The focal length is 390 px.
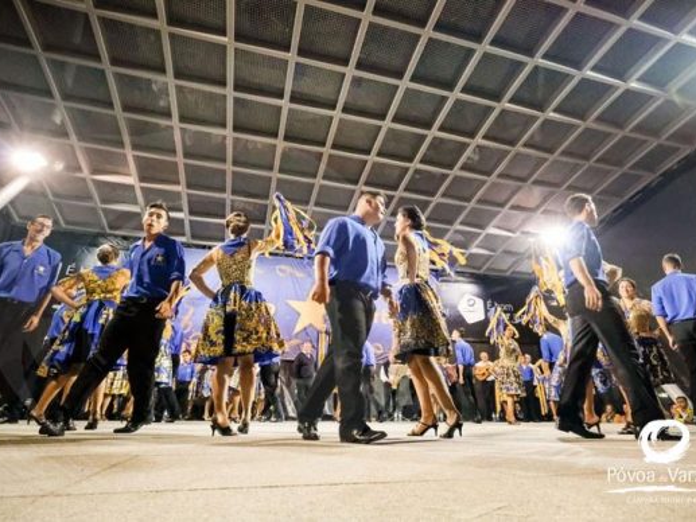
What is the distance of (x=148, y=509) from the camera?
79 centimetres

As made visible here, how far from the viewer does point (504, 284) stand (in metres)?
15.7

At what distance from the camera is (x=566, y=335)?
6380 mm

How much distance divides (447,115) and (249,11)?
4.69m

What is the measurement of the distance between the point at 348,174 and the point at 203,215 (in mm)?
4928

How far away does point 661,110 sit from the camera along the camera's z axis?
9003 mm

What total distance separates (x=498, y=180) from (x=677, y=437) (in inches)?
345

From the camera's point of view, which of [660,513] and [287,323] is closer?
[660,513]

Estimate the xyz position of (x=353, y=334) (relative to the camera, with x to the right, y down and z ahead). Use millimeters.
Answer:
(34, 502, 2695)

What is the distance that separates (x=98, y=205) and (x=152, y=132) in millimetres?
3629

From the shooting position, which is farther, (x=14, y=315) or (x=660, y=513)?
(x=14, y=315)

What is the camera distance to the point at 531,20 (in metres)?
7.11

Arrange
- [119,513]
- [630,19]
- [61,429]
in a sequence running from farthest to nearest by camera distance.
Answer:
1. [630,19]
2. [61,429]
3. [119,513]

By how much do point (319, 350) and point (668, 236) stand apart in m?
9.24

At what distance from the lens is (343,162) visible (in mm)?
10469

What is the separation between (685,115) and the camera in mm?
9016

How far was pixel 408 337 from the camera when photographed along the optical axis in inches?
133

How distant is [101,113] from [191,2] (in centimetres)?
363

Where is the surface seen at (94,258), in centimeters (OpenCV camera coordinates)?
(-809, -7, 1238)

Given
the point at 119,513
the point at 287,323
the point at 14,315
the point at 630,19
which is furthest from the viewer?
the point at 287,323

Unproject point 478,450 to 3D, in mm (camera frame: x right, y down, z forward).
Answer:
(756, 1099, 2306)

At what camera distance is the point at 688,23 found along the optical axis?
7.00 metres

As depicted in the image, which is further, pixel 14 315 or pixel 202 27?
pixel 202 27
